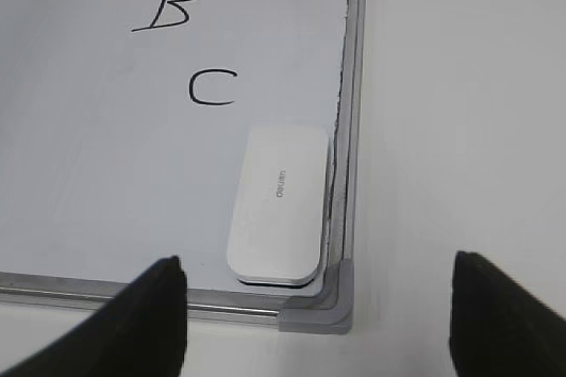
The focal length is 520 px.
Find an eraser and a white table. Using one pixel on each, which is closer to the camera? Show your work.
Eraser: pixel (279, 205), depth ≈ 36.1 cm
White table: pixel (490, 137), depth ≈ 43.6 cm
Comparison: 36.1 < 43.6
Closer to the camera: eraser
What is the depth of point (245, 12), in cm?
52.0
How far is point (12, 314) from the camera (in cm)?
34.1
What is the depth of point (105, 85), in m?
0.457
